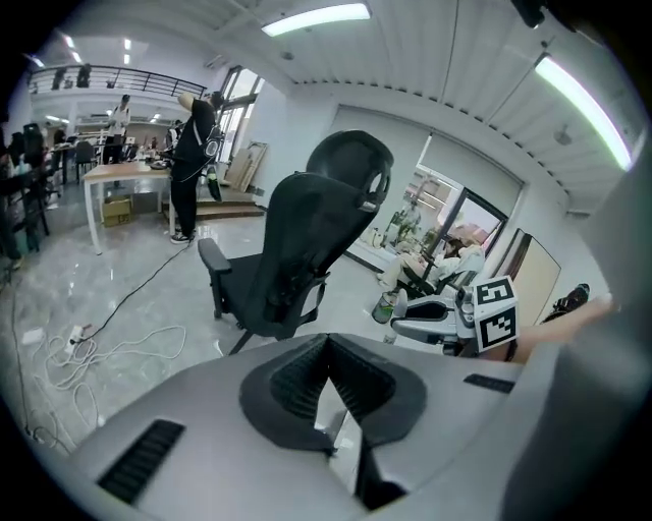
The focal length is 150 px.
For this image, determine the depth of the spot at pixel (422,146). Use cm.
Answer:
200.3
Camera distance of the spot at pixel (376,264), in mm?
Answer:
2660
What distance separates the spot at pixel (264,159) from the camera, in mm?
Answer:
3197
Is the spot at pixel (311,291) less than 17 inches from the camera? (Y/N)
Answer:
N
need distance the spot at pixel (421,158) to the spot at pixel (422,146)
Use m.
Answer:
0.226
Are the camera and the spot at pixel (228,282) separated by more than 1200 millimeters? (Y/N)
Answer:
N
